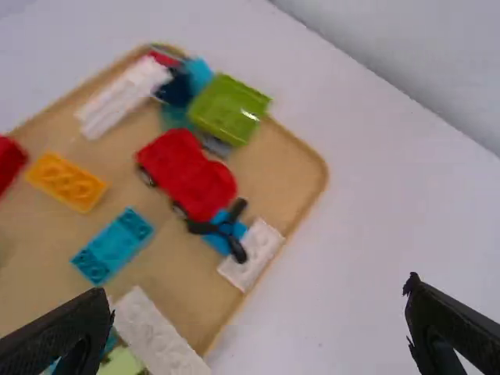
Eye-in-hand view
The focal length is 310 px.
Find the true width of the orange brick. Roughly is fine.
34 mm
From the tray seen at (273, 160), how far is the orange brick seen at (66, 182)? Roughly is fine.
201 mm
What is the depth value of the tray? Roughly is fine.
338 mm
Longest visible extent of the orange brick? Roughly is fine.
67 mm
